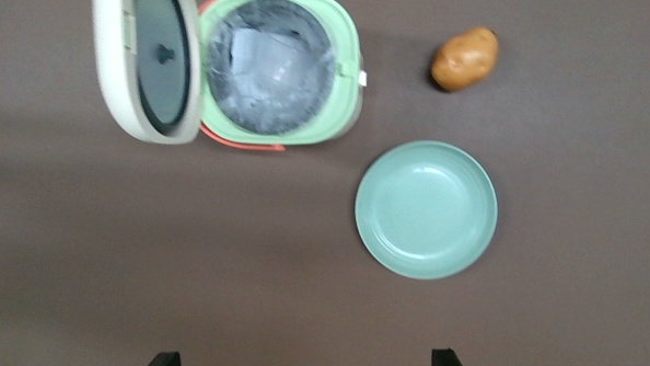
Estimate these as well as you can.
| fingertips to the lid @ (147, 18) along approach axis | 229 millimetres |
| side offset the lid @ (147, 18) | left by 155 millimetres |
